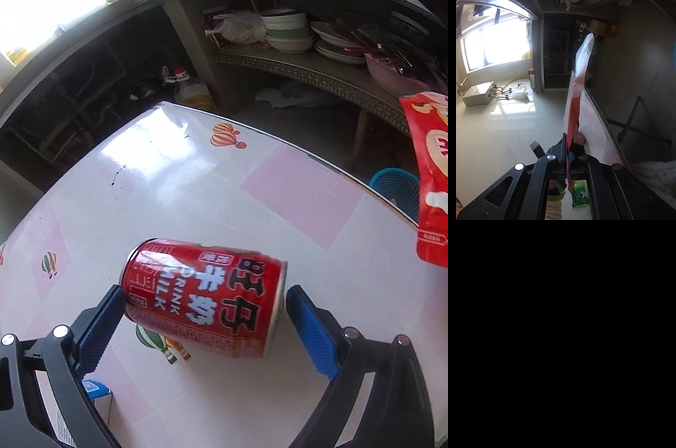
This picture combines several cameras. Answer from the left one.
Is the red milk-drink can located at (207, 296) more distant from the camera than 4cm? Write 1 for yes and 0 for no.
Answer:
1
Find the distance between the pink-and-white table located at (168, 179) and the red milk-drink can located at (207, 296). [centimeters]
Answer:
15.4cm
Checking: how far is the surface at (153, 377) from the surface at (374, 200), in centimeters?
Answer:
23.1cm
